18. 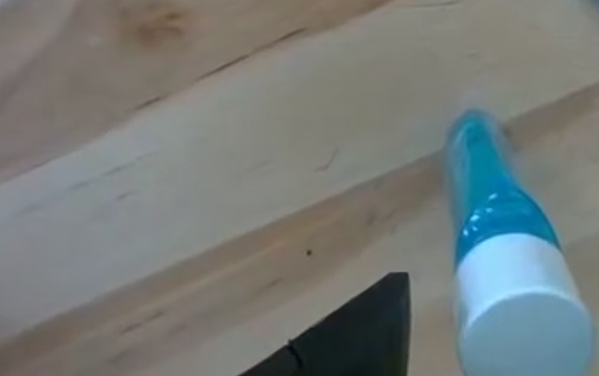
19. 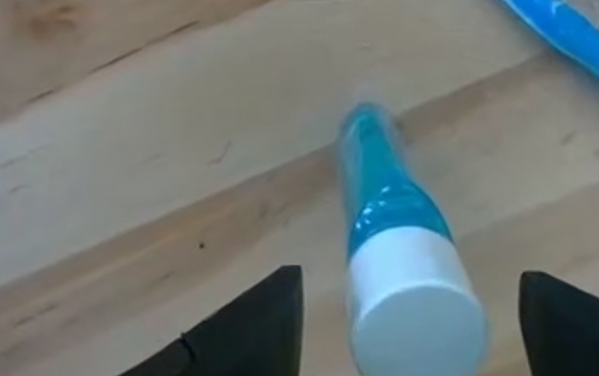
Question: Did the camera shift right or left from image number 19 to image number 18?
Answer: left

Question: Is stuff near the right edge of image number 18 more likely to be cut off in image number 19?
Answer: no

